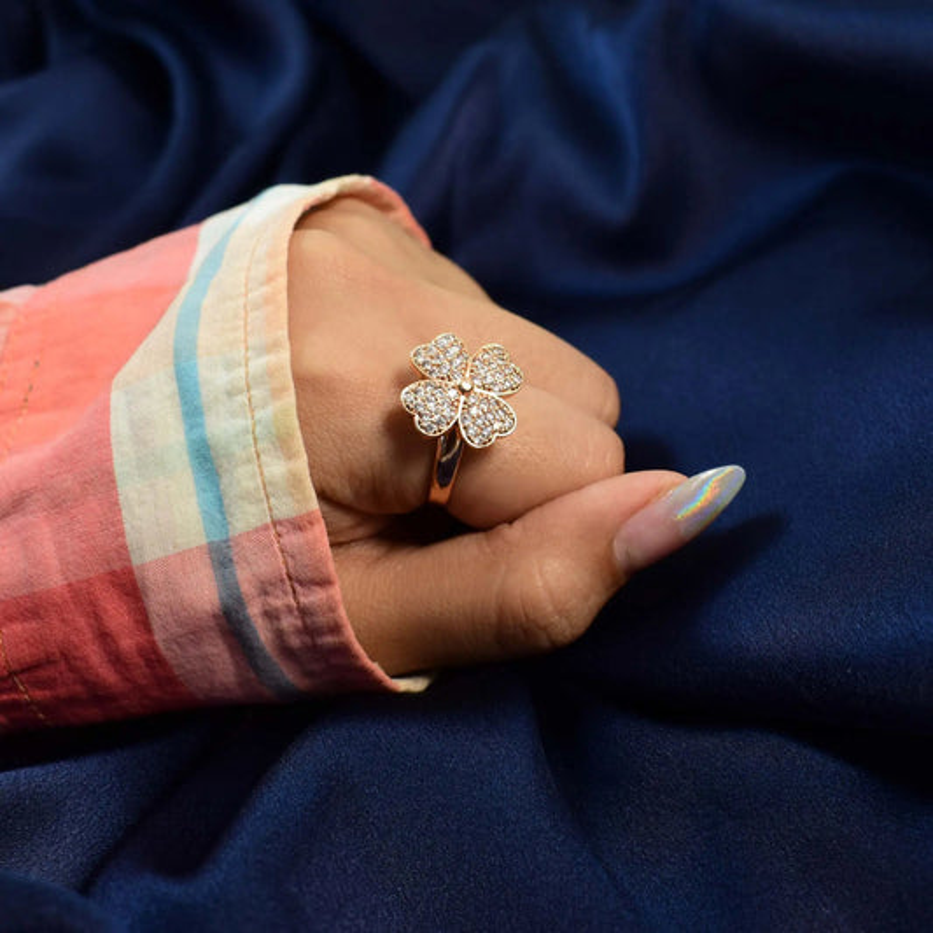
The jewelry on finger has a depth from the camera of 20.7 cm.
Measured from the camera, pixel [424, 361] is 21.2 cm away.
Comparing how far pixel [536, 603] and pixel [709, 422] are from the camera, the nearer is pixel [536, 603].
The distance between the camera and pixel [778, 734] comes out to 21.5 cm.
The vector from pixel [536, 603] to the jewelry on finger near [459, 403] has a length of 3.3 cm.
